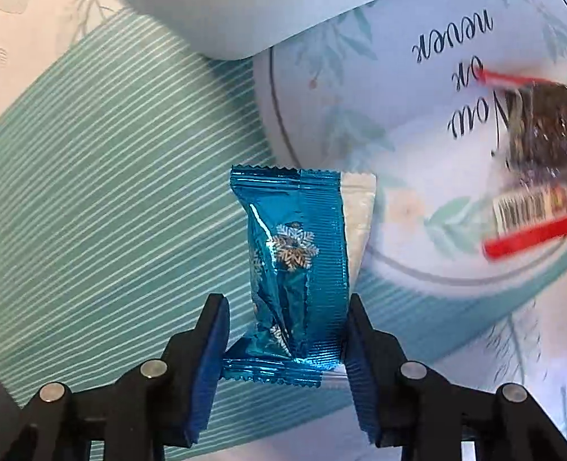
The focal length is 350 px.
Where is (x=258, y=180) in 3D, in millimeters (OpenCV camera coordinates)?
(-7, -14, 99)

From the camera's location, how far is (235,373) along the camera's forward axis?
10.4 centimetres

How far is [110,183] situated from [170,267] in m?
0.037

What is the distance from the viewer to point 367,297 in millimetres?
116

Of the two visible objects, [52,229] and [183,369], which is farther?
[52,229]

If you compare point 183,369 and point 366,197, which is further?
point 366,197

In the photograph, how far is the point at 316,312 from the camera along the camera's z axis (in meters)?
0.104

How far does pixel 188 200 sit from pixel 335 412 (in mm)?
97

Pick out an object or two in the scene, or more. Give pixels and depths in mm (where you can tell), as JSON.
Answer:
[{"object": "shiny blue snack packet", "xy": [293, 267], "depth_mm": 102}, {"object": "clear-wrapped dark bar", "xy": [543, 151]}]

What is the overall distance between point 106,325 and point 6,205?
67 millimetres

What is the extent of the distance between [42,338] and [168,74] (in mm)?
125

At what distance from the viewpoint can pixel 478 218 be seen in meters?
0.111

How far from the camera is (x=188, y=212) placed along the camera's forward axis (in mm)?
113

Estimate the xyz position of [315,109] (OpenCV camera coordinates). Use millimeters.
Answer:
(11, -39, 107)

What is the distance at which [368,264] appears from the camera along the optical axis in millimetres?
115

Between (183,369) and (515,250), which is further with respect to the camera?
(515,250)

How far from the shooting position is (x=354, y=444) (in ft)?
0.402

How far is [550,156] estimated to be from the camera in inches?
4.18
